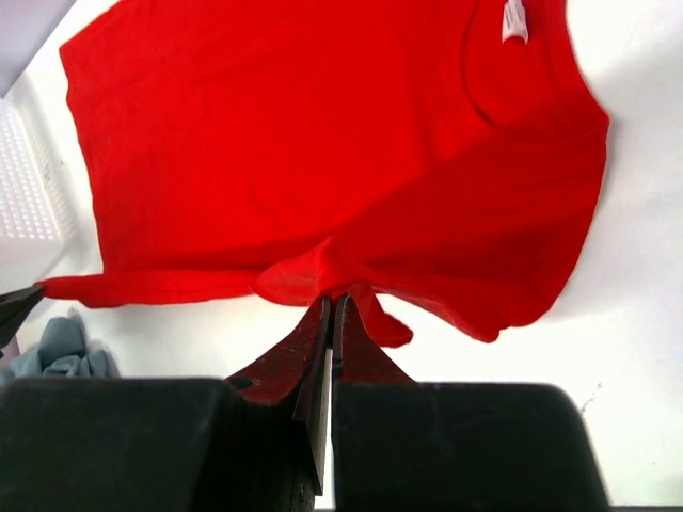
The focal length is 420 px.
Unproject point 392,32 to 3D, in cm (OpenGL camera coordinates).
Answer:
(3.4, 18.0, -33.9)

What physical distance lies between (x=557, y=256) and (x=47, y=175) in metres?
0.725

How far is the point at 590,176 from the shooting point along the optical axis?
0.275 metres

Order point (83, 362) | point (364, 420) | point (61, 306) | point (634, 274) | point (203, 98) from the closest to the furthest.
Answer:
point (364, 420)
point (634, 274)
point (203, 98)
point (83, 362)
point (61, 306)

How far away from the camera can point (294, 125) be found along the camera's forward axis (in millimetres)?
396

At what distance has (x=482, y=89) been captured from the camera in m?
0.308

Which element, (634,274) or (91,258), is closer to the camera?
(634,274)

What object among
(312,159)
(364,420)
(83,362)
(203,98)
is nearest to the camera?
(364,420)

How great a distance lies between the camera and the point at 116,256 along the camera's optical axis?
56.5 centimetres

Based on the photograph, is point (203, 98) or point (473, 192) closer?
point (473, 192)

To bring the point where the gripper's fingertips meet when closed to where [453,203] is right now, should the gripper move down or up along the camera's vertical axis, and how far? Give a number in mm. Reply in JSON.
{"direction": "up", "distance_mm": 58}

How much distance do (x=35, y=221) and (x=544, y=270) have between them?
0.689 meters

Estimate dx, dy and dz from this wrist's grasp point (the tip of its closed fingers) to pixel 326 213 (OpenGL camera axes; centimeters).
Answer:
(-1.7, 5.5, -23.7)

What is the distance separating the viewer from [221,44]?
1.425 ft

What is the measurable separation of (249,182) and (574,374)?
33.6cm

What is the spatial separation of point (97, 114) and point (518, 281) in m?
0.569

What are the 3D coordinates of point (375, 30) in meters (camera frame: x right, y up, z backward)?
(0.021, 0.186, -0.346)

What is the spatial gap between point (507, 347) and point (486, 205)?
10.9 centimetres

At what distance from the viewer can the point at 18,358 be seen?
2.019 ft

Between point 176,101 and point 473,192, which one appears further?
point 176,101

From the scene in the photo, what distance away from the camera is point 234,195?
1.453 feet

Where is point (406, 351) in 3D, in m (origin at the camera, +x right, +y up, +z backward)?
(0.048, -0.084, -0.360)

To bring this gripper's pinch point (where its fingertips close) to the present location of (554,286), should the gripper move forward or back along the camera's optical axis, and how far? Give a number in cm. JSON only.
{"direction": "forward", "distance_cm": 14.5}

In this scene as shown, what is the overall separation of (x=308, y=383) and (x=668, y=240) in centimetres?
28.0

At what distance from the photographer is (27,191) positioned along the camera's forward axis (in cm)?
63.6

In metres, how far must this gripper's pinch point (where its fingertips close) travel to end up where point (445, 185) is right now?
0.207

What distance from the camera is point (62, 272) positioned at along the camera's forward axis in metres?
0.651
